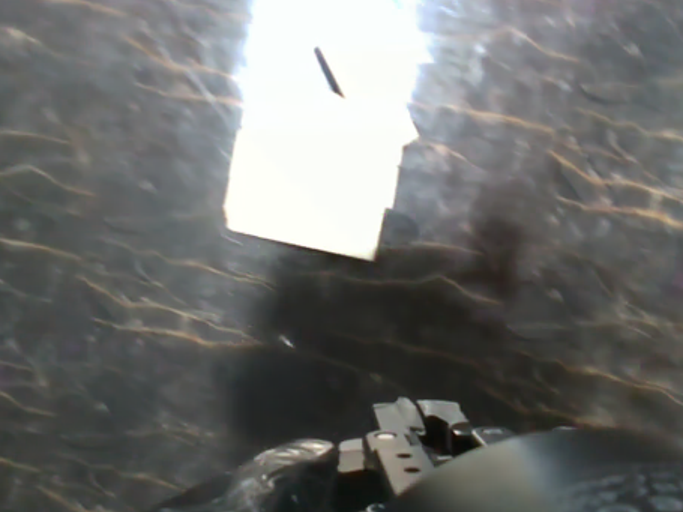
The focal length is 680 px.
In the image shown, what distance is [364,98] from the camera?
40.3cm

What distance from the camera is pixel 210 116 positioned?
402 millimetres

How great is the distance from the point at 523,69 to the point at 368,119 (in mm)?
117

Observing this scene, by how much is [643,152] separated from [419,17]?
0.505 feet

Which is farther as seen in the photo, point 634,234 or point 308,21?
point 634,234

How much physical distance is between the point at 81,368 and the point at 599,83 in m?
0.360

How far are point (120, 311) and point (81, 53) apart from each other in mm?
157

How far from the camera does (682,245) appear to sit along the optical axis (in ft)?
1.392

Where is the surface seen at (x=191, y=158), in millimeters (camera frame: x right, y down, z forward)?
(-91, -59, 406)

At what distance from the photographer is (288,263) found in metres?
0.419

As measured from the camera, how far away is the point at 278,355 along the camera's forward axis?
0.428 meters

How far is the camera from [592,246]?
0.423 meters

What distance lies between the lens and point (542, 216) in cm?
41.9

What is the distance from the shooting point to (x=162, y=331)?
1.392 ft

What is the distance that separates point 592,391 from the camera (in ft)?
1.433

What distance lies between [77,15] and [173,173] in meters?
0.104

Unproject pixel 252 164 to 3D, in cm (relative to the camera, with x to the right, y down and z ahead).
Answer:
(-4.4, -4.6, 33.8)

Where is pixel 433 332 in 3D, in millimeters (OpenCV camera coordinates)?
(57, 48, 428)

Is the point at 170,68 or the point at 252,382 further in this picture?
the point at 252,382

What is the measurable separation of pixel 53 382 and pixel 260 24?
258 millimetres
